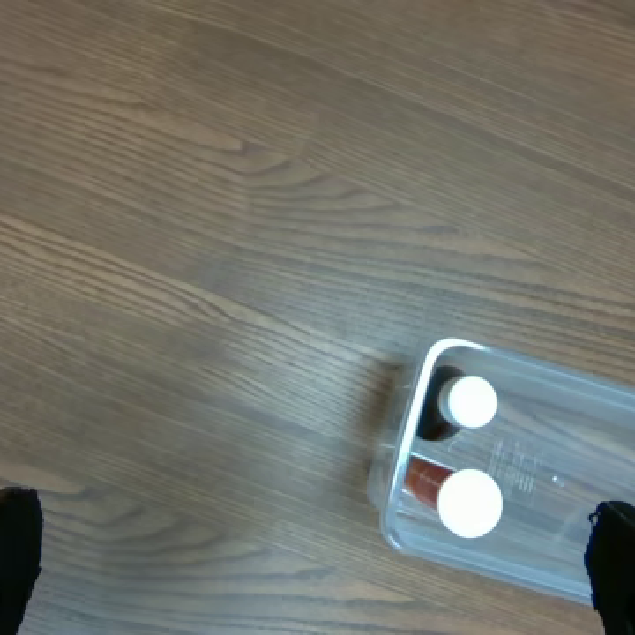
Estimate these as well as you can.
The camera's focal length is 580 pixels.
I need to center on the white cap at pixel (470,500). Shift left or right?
Right
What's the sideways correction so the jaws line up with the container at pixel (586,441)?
Right: 8.6 inches
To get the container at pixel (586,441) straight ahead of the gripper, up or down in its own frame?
Down
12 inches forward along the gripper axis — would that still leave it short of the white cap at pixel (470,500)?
No
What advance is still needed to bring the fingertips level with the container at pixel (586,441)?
11.6 inches
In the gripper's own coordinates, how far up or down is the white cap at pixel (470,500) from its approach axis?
Down: 5.6 inches
